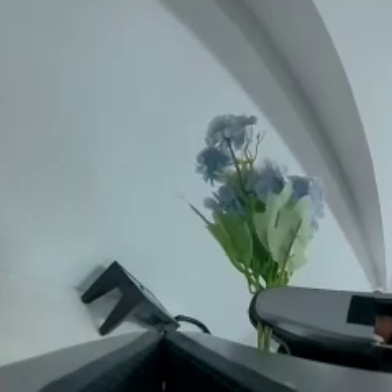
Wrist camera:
farther of pixel (191,119) and pixel (354,228) ... pixel (354,228)
pixel (127,35) camera depth ... 373 mm
pixel (271,187) camera range ... 210 mm
pixel (325,181) depth from viewpoint ... 963 mm
pixel (125,238) range from camera ... 493 mm
pixel (319,263) z distance from camera ... 1243 mm
